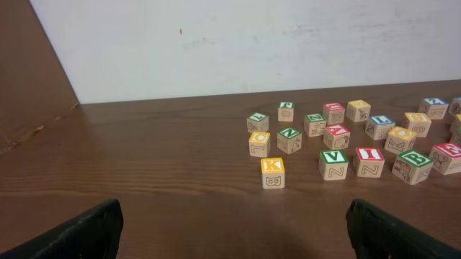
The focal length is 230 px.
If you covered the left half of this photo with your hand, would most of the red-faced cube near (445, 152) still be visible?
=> yes
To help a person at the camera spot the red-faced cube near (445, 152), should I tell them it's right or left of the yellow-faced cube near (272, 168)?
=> right
